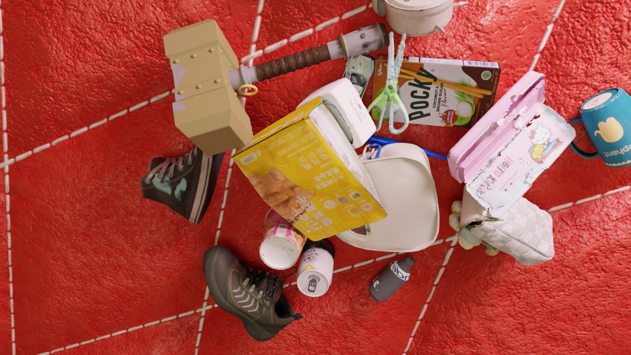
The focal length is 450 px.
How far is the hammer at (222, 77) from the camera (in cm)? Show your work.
Edges: (172, 71), (388, 41)
Actual span across the view ≈ 33.3 cm
Apparent span = √((388 − 172)² + (71 − 41)²) = 218 px
Distance from the camera = focal length × actual span ÷ apparent span = 450 × 33.3 ÷ 218 = 68.7 cm
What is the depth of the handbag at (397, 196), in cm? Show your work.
Edges: (388, 144), (388, 251)
Actual span across the view ≈ 18.9 cm
Apparent span = 251 − 144 = 107 px
Distance from the camera = focal length × actual span ÷ apparent span = 450 × 18.9 ÷ 107 = 79.5 cm
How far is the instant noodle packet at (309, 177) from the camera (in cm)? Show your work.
Edges: (280, 119), (350, 230)
Actual span across the view ≈ 21.5 cm
Apparent span = √((350 − 280)² + (230 − 119)²) = 131 px
Distance from the camera = focal length × actual span ÷ apparent span = 450 × 21.5 ÷ 131 = 73.9 cm
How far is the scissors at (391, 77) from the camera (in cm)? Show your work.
Edges: (390, 32), (393, 133)
Actual span across the view ≈ 15.8 cm
Apparent span = √((393 − 390)² + (133 − 32)²) = 101 px
Distance from the camera = focal length × actual span ÷ apparent span = 450 × 15.8 ÷ 101 = 70.4 cm
